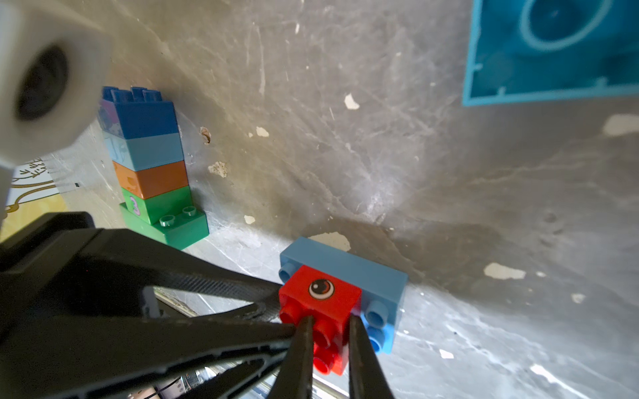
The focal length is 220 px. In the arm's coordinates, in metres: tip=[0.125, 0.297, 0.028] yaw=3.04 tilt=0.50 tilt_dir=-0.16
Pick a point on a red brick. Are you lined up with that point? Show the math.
Red brick: at (340, 300)
Where the gripper would land: (328, 328)
Offset right in the picture ≈ 0.004 m
Offset up in the picture ≈ 0.016 m
Picture right, in the arm's axes = (cos(yaw), sin(yaw)) = (cos(3.04), sin(3.04)) = (-0.995, 0.101)
Picture up, in the arm's axes = (-sin(yaw), cos(yaw)) = (-0.101, -0.995)
Move = offset right × picture right + offset up × picture up = 0.004 × (-0.995, 0.101) + 0.016 × (-0.101, -0.995) = (-0.006, -0.016) m
Goal = tip + move = (0.125, 0.297) + (-0.006, -0.016) = (0.119, 0.281) m
Distance to move = √((-0.006)² + (-0.016)²) = 0.017 m
Lined up (within 0.02 m)? 0.017 < 0.02, so yes
